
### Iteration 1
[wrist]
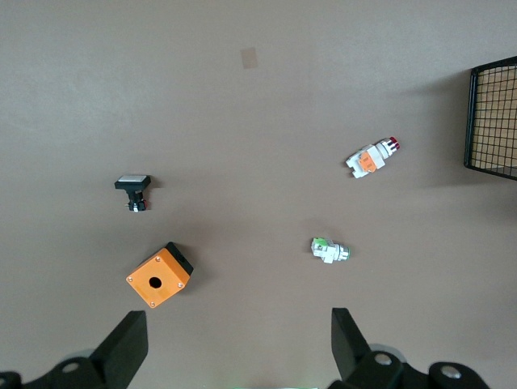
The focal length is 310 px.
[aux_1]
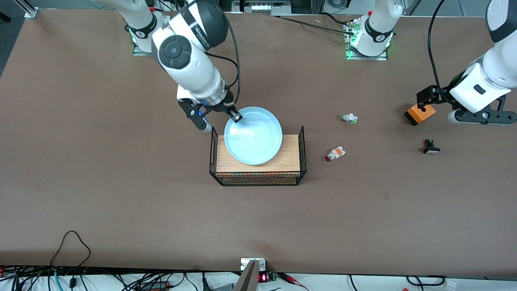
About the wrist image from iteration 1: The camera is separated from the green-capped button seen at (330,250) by 53.2cm.

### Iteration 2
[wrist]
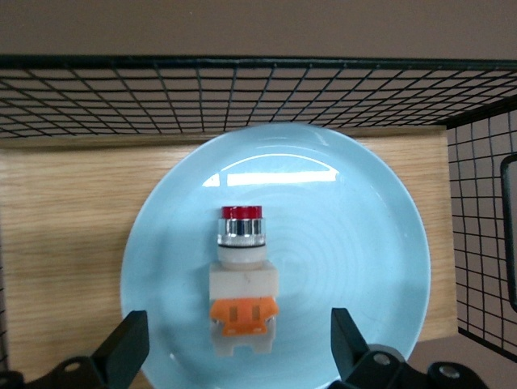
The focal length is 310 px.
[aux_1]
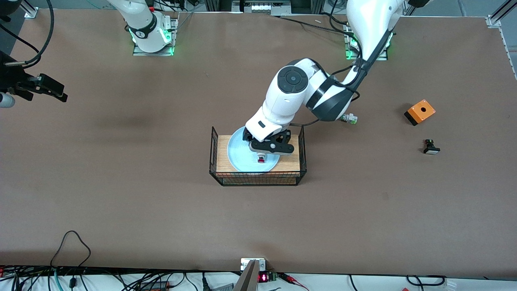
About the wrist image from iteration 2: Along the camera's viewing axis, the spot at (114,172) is 20.6cm out.
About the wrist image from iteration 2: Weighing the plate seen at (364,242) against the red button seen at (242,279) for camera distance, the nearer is the red button.
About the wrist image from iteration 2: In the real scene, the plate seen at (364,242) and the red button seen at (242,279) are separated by 10.0cm, point to point.
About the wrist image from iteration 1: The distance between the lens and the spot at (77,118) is 52.1cm.
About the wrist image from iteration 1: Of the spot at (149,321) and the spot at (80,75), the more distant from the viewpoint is the spot at (149,321).
